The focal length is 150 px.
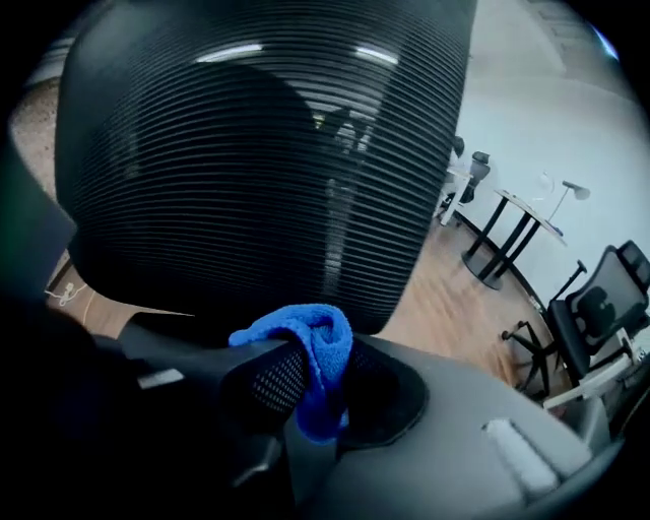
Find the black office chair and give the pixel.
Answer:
(264,163)

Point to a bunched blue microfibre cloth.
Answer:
[306, 330]

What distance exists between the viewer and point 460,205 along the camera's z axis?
1984mm

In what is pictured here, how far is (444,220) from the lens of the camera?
1.75 m
